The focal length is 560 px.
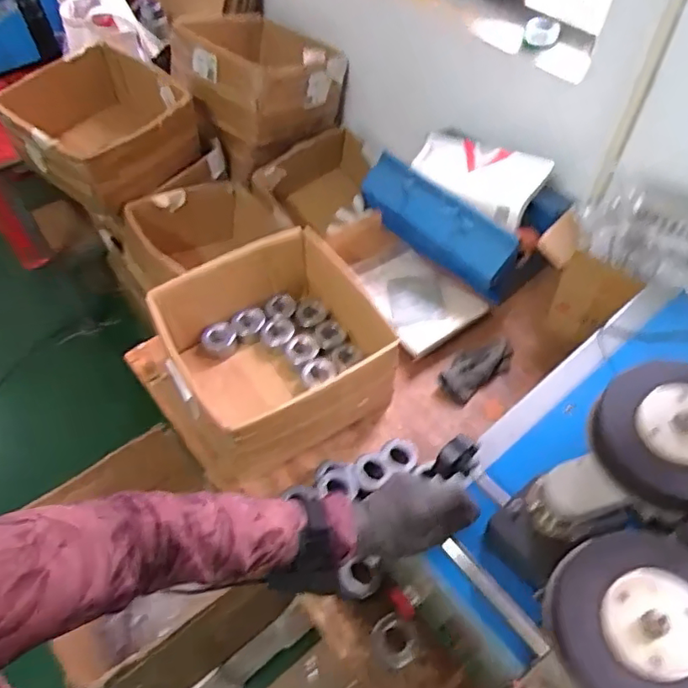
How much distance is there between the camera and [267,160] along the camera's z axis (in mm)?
1430

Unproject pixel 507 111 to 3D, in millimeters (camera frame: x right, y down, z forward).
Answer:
(377, -536, 1296)

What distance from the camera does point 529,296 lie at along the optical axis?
43.33 inches

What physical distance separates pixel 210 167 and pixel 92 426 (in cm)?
102.7

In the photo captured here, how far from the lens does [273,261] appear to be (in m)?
1.03

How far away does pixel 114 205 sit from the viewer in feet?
4.26

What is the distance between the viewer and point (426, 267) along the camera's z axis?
1.17 m

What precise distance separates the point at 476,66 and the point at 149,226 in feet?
2.79

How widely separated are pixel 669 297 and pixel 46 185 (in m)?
1.72

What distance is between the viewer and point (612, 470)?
524mm

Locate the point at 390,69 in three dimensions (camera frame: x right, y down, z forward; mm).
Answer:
(123, -723, 1482)

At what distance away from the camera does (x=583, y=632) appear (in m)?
0.43

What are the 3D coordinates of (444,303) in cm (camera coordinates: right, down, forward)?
(19.7, -8.0, 110.5)

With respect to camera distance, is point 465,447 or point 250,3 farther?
point 250,3

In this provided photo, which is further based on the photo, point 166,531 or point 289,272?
point 289,272

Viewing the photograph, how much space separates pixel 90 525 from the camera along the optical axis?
0.40 meters

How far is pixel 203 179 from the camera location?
4.534ft

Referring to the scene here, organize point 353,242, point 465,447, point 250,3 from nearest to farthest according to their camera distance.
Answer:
point 465,447, point 353,242, point 250,3

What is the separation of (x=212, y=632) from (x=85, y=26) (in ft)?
4.64

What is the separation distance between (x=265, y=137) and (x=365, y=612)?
1048mm

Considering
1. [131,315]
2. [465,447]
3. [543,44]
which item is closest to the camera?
[465,447]

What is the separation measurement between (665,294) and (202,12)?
62.64 inches

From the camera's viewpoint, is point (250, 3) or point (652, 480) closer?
point (652, 480)
